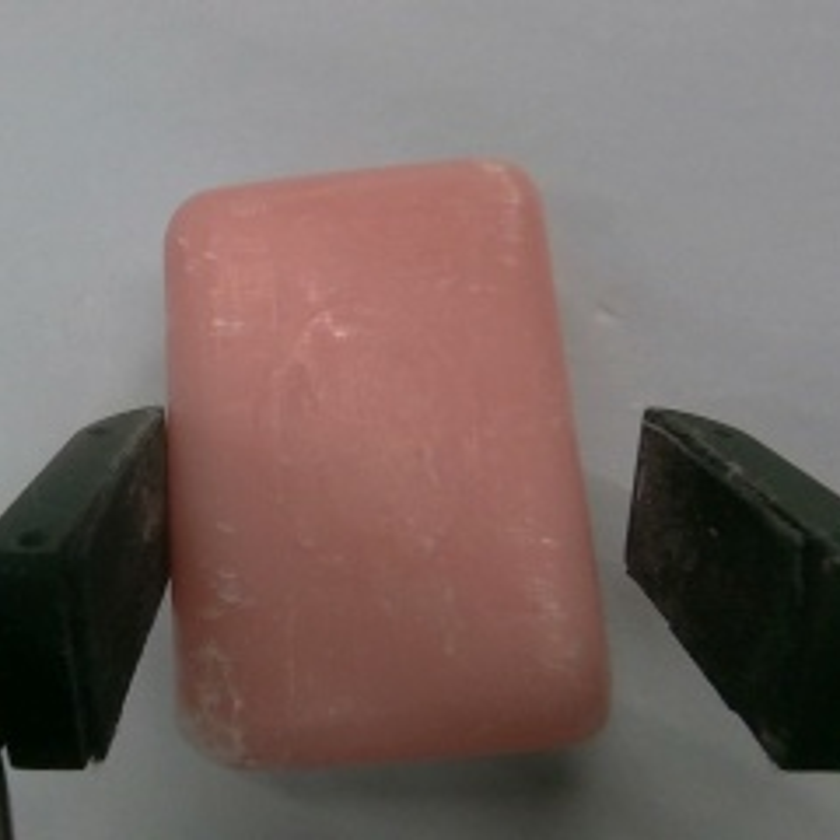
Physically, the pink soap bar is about 64 mm in length.
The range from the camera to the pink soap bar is 78 mm.
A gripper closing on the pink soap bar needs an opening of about 44 mm.
